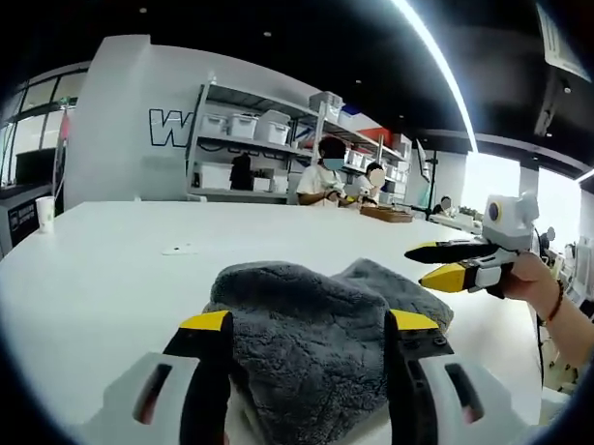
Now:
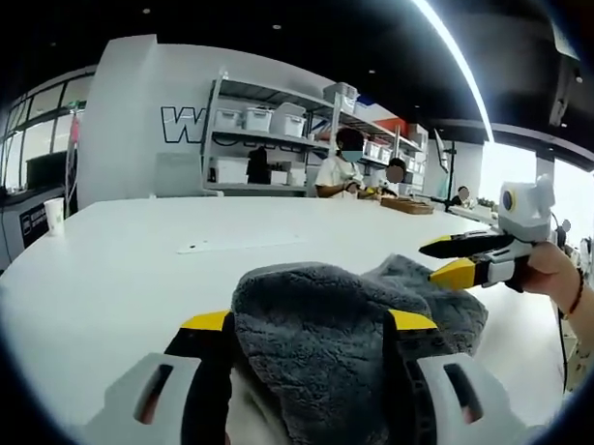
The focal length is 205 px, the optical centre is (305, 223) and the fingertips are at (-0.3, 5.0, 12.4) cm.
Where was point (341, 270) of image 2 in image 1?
[304, 269]
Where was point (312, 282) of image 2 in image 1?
[278, 278]
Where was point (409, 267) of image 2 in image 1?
[375, 270]
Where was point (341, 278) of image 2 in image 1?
[304, 275]
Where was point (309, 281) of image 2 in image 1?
[275, 277]
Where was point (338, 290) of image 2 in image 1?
[299, 285]
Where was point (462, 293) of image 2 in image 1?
[426, 294]
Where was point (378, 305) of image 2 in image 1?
[338, 300]
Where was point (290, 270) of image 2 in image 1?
[260, 267]
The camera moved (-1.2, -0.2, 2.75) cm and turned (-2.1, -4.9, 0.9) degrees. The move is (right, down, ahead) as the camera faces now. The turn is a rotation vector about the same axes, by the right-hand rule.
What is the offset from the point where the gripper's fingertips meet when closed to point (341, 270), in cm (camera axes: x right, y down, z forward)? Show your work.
In image 1: (304, 269)
Lens distortion: small
Without the rotation = (304, 269) rotated by (2.1, 4.9, -0.9) degrees = (322, 261)
Parallax in x = 322 - 341 = -19 px
Pixels from centre = 322 - 305 = 17 px
Depth = (focal length × move right - pixels from centre × move ahead) / parallax = (205 × (-1.2) - 17 × 2.75) / (-19) = (-246 - 46.75) / (-19) = -292.75 / (-19) = 15.4 cm
Right of the camera = (x - centre x) × depth / focal length = (341 - 305) × 15.4 / 205 = 2.7 cm
Down from the camera = (y - centre y) × depth / focal length = (270 - 223) × 15.4 / 205 = 3.5 cm
Offset = (right, down, depth) - fingertips = (2.7, 3.5, 15.4) - (-0.3, 5.0, 12.4) = (3.0, -1.5, 3.0) cm
Between the fingers? no
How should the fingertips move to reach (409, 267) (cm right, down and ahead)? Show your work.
In image 1: (375, 270)
Lens distortion: too large to triangulate
Depth by eye ≈ 23.6 cm
Right of the camera ≈ 13.4 cm
Down from the camera ≈ 5.7 cm
Offset = (right, down, depth) - fingertips = (13.4, 5.7, 23.6) - (-0.3, 5.0, 12.4) = (13.7, 0.7, 11.2) cm
Between the fingers? no
